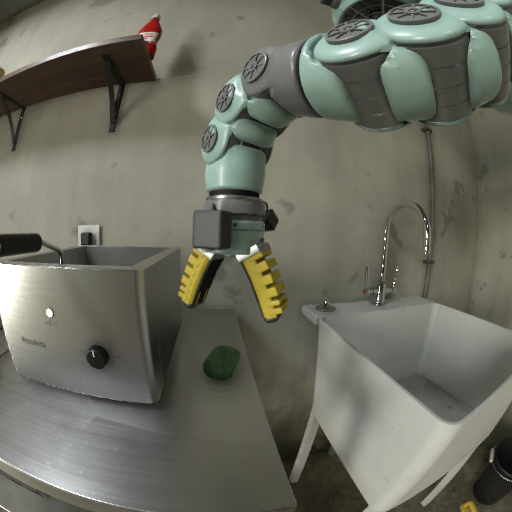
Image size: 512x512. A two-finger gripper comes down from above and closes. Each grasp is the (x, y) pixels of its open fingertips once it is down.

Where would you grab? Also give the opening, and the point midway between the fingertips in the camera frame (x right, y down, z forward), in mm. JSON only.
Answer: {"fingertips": [[201, 363], [245, 368]], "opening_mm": 79, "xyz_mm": [-58, 195, 382]}

